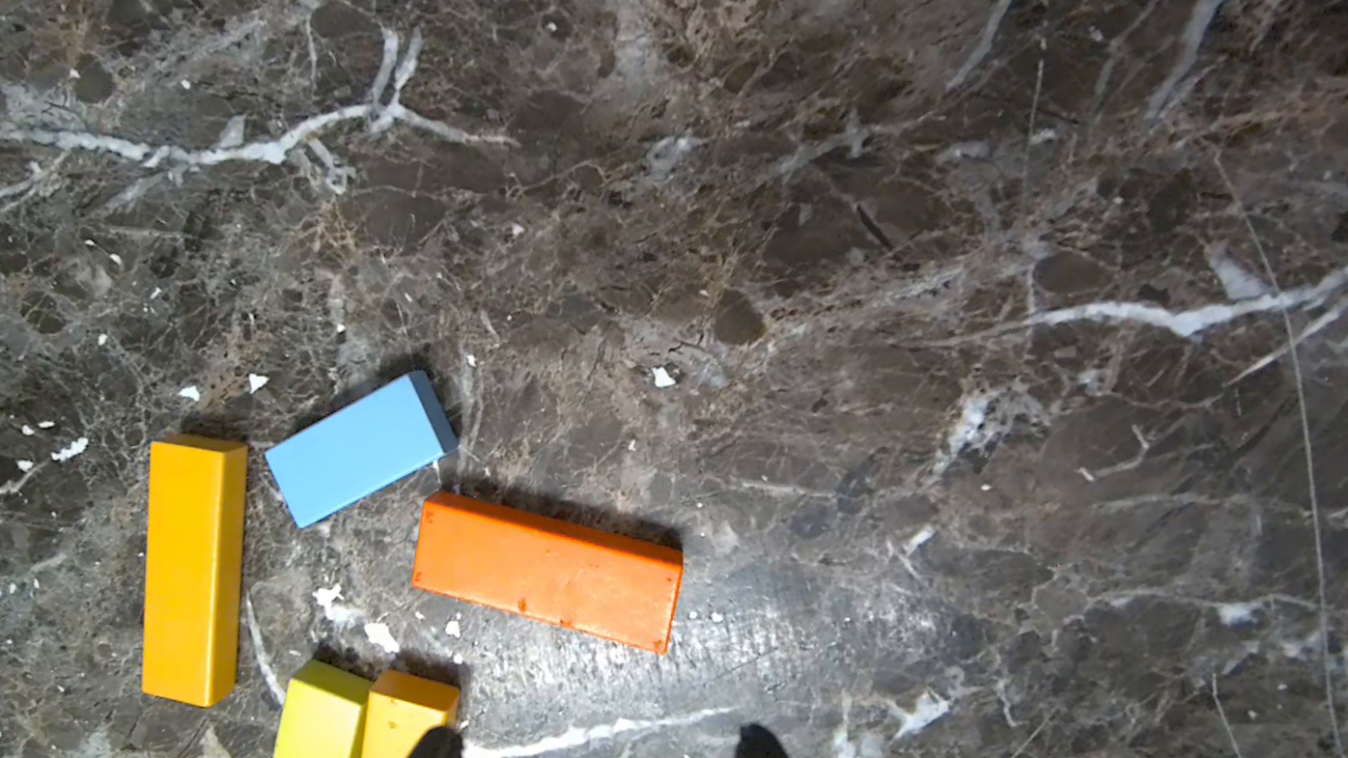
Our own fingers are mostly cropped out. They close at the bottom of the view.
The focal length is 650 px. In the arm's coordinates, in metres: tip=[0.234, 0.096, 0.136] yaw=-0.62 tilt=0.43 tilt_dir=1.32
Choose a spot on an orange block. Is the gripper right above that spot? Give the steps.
Orange block: pixel (546, 570)
Going straight down, the gripper lands at: (654, 513)
Offset right in the image ≈ -0.034 m
Offset up in the image ≈ -0.016 m
Image right, in the arm's axes = (cos(yaw), sin(yaw)) = (cos(-0.62), sin(-0.62)) = (0.814, -0.581)
Image up, in the arm's axes = (-sin(yaw), cos(yaw)) = (0.581, 0.814)
Move = offset right × image right + offset up × image up = -0.034 × (0.814, -0.581) + (-0.016) × (0.581, 0.814) = (-0.037, 0.007) m
New position = tip + move = (0.234, 0.096) + (-0.037, 0.007) = (0.197, 0.103) m
Distance to move = √((-0.037)² + 0.007²) = 0.038 m
Lined up (within 0.02 m)? 0.038 ≥ 0.02, so no
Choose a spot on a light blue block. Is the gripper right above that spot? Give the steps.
Light blue block: pixel (360, 448)
Going straight down, the gripper lands at: (654, 513)
Offset right in the image ≈ -0.098 m
Offset up in the image ≈ 0.020 m
Image right, in the arm's axes = (cos(yaw), sin(yaw)) = (cos(-0.62), sin(-0.62)) = (0.814, -0.581)
Image up, in the arm's axes = (-sin(yaw), cos(yaw)) = (0.581, 0.814)
Move = offset right × image right + offset up × image up = -0.098 × (0.814, -0.581) + 0.020 × (0.581, 0.814) = (-0.068, 0.073) m
New position = tip + move = (0.234, 0.096) + (-0.068, 0.073) = (0.166, 0.169) m
Distance to move = √((-0.068)² + 0.073²) = 0.100 m
Lined up (within 0.02 m)? 0.100 ≥ 0.02, so no
